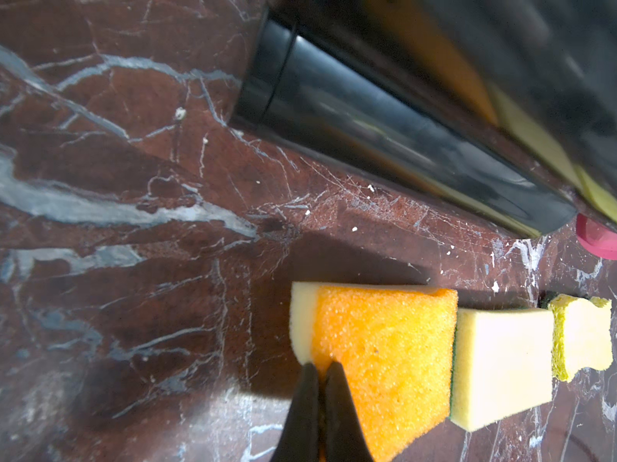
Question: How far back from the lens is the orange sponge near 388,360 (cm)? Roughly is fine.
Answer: 11 centimetres

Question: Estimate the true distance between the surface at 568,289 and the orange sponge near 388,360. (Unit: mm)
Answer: 305 millimetres

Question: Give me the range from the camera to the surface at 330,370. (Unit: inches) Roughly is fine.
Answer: 3 inches

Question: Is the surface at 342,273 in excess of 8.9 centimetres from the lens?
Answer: yes

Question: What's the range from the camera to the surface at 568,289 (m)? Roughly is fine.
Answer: 0.27 metres

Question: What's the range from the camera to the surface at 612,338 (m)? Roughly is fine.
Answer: 0.33 metres

